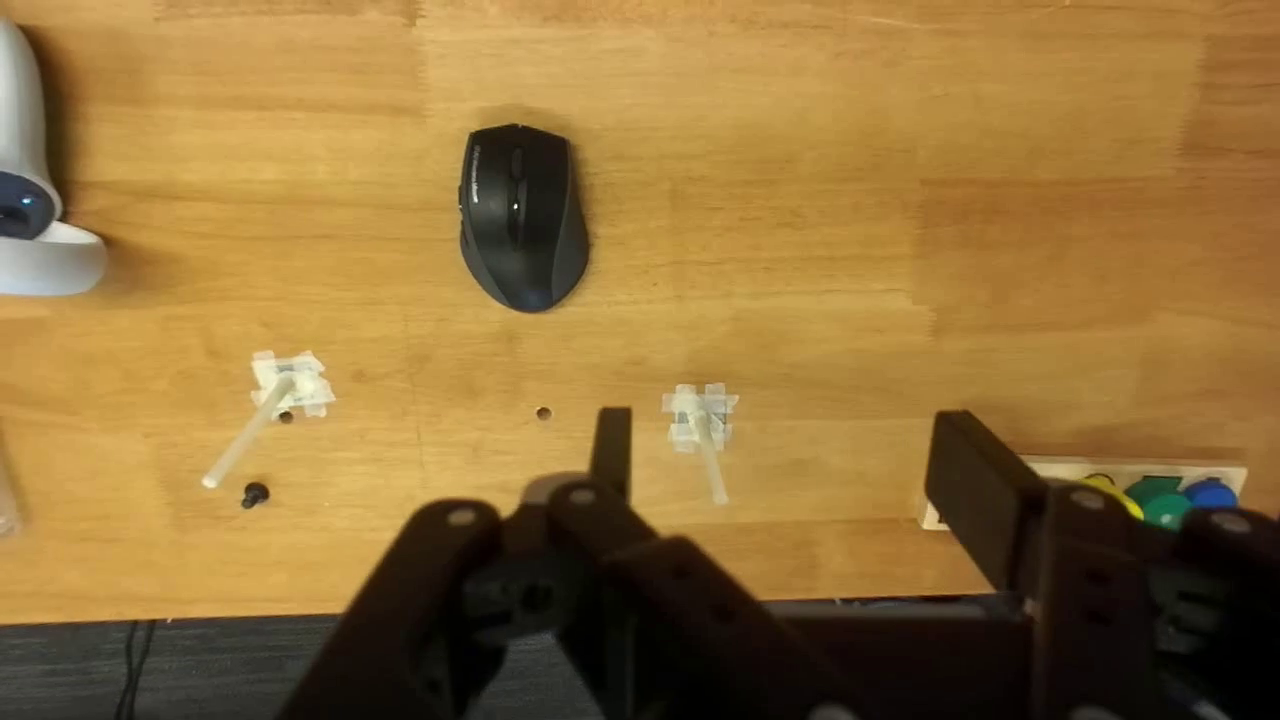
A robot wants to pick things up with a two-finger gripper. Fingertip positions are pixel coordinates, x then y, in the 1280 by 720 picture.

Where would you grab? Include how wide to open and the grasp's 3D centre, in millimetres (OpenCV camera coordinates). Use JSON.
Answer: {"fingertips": [[448, 212], [610, 232]], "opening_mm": 90, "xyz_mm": [-63, -79, 408]}

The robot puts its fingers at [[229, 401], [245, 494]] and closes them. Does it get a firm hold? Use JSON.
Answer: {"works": true}

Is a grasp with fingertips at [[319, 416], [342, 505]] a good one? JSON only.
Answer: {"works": false, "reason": "misses"}

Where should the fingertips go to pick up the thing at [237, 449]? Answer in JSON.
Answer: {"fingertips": [[209, 443], [264, 444]]}

